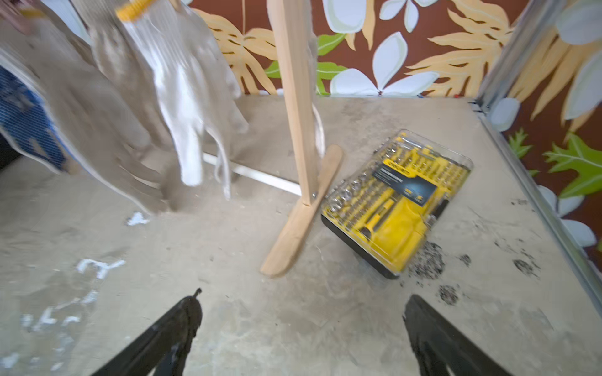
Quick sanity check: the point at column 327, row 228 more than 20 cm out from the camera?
yes
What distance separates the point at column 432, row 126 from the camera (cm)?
38.9 cm
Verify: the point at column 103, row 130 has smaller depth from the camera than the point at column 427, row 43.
yes
